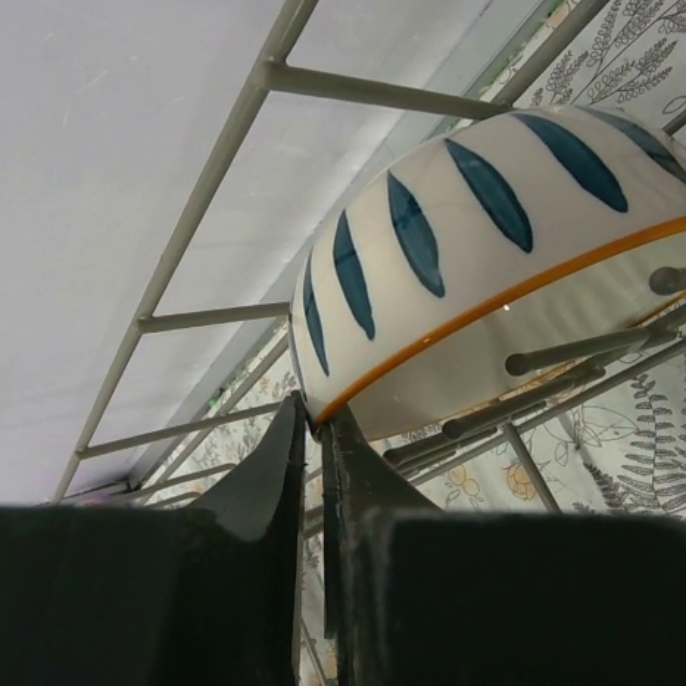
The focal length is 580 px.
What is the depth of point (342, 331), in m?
0.12
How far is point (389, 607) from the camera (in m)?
0.03
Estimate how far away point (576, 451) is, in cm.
23.8
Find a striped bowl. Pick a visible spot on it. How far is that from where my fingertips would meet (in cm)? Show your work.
Where the fingertips would meet: at (317, 411), depth ~ 14.9 cm
Striped bowl: at (515, 236), depth ~ 10.2 cm
Forward = object depth - fingertip depth = 10.2 - 14.9 = -4.7 cm
Right of the fingertips ~ 3.5 cm
Down from the fingertips ~ -3.7 cm
Distance = sqrt(forward**2 + right**2 + down**2) = sqrt((-4.7)**2 + 3.5**2 + (-3.7)**2) = 6.9 cm
